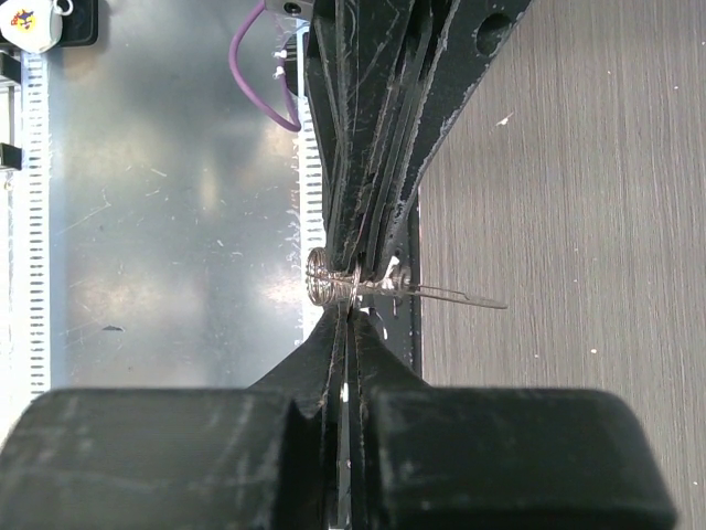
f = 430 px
From the camera, how far is point [158, 358]? Report lengths in centimetres. Return JSON. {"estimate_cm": 53.3}
Between point [33, 511] and point [423, 288], what's closest to the camera? Return JSON. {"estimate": "point [33, 511]"}
depth from camera for point [198, 210]
Report lengths in centimetres. Return JSON. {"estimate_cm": 53.1}
